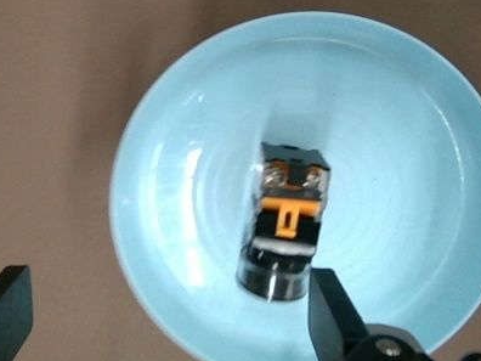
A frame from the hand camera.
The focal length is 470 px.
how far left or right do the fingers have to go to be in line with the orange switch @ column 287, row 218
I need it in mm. Approximately 48 mm right.
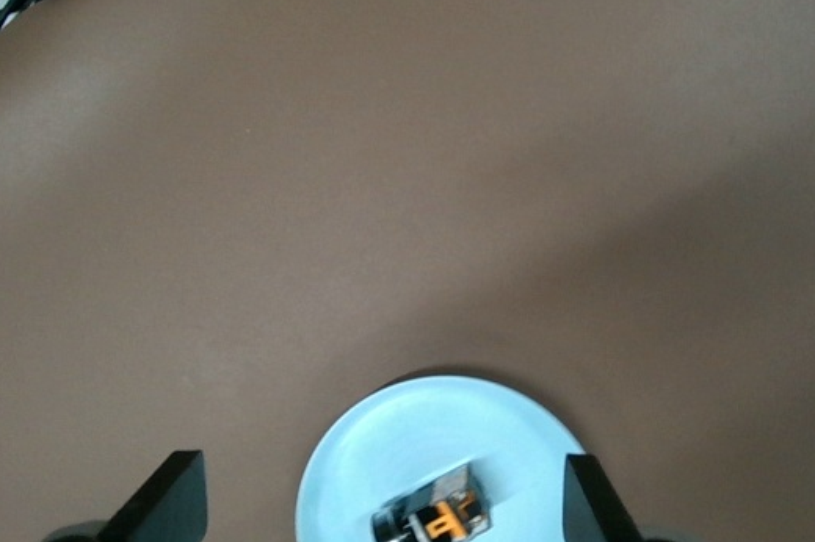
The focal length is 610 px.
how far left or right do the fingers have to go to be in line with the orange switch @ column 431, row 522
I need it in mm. Approximately 15 mm right.
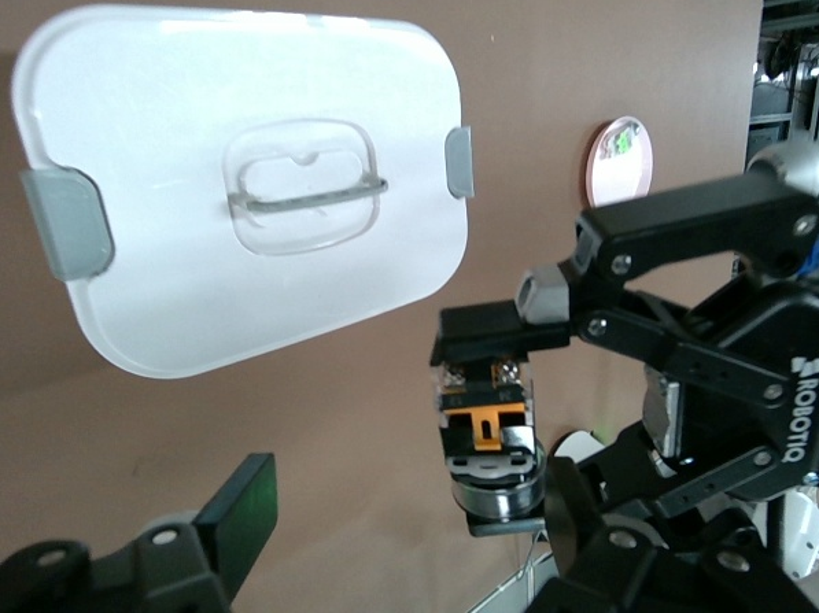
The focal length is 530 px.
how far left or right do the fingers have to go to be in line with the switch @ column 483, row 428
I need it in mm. Approximately 22 mm right.
